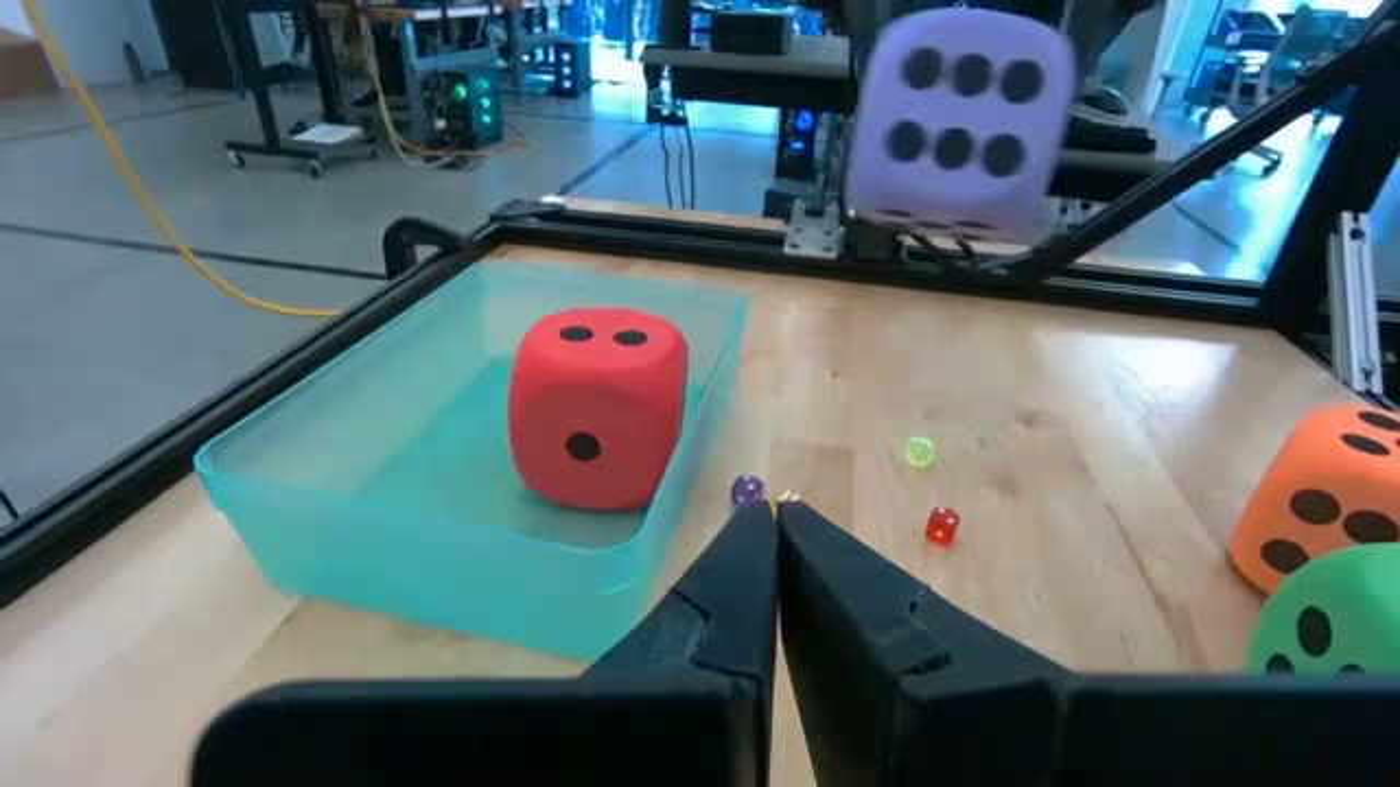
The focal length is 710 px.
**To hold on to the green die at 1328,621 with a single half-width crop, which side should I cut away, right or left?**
Left.

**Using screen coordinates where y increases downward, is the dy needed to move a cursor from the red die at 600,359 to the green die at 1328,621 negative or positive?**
Positive.

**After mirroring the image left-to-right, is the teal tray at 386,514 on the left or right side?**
Right.

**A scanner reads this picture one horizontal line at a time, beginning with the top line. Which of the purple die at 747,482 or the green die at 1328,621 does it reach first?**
The purple die.

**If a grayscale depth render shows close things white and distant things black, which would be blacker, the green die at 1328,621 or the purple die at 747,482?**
The purple die.

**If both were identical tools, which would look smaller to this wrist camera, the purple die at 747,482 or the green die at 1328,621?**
The purple die.

